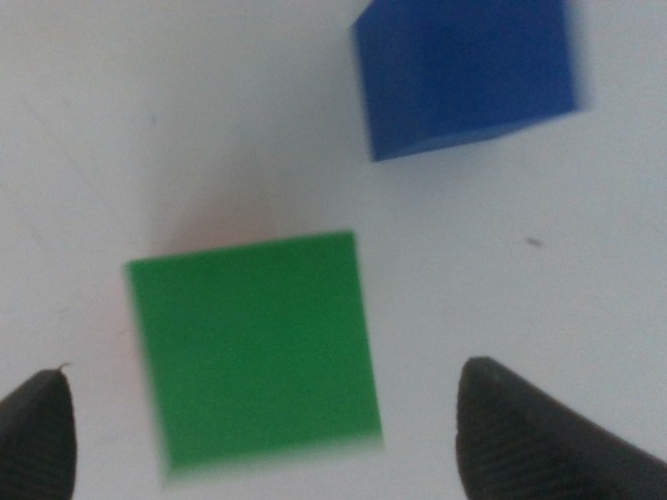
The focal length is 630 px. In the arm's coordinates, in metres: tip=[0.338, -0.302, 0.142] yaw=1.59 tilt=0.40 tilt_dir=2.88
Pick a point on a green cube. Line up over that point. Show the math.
Green cube: at (256, 346)
Going straight down, the gripper lands at: (255, 379)
Offset right in the picture ≈ 0.001 m
Offset up in the picture ≈ 0.007 m
Picture right, in the arm's axes = (cos(yaw), sin(yaw)) = (cos(1.59), sin(1.59)) = (-0.019, 1.000)
Picture up, in the arm's axes = (-sin(yaw), cos(yaw)) = (-1.000, -0.019)
Move = offset right · picture right + offset up · picture up = 0.001 · (-0.019, 1.000) + 0.007 · (-1.000, -0.019) = (-0.007, 0.001) m
New position = tip + move = (0.338, -0.302) + (-0.007, 0.001) = (0.331, -0.301) m
Distance to move = √((-0.007)² + 0.001²) = 0.007 m
Lined up already (within 0.02 m)? 0.007 < 0.02, so yes
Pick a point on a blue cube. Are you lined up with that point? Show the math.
Blue cube: at (464, 70)
Going straight down, the gripper lands at: (255, 379)
Offset right in the picture ≈ 0.071 m
Offset up in the picture ≈ 0.080 m
Picture right, in the arm's axes = (cos(yaw), sin(yaw)) = (cos(1.59), sin(1.59)) = (-0.019, 1.000)
Picture up, in the arm's axes = (-sin(yaw), cos(yaw)) = (-1.000, -0.019)
Move = offset right · picture right + offset up · picture up = 0.071 · (-0.019, 1.000) + 0.080 · (-1.000, -0.019) = (-0.081, 0.069) m
New position = tip + move = (0.338, -0.302) + (-0.081, 0.069) = (0.257, -0.233) m
Distance to move = √((-0.081)² + 0.069²) = 0.106 m
Lined up (within 0.02 m)? 0.106 ≥ 0.02, so no
